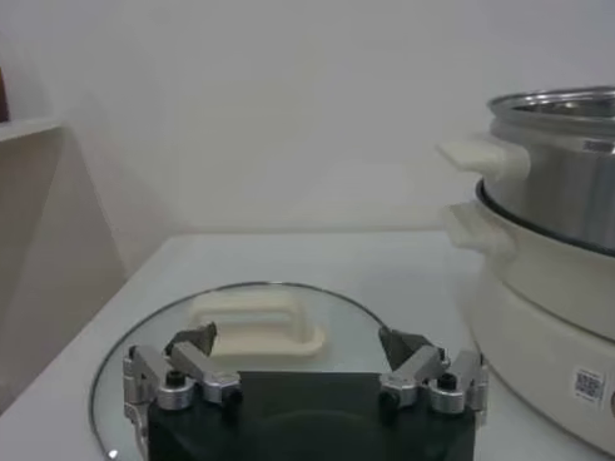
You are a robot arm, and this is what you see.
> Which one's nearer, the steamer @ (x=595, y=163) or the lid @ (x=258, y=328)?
the steamer
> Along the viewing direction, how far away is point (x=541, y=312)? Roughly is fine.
0.29 metres
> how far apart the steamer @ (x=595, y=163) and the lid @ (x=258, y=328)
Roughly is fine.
0.28 metres
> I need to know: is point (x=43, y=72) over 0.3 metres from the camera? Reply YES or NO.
YES
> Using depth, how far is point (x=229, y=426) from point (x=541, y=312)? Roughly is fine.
0.25 metres
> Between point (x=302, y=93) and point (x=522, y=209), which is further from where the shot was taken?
point (x=302, y=93)
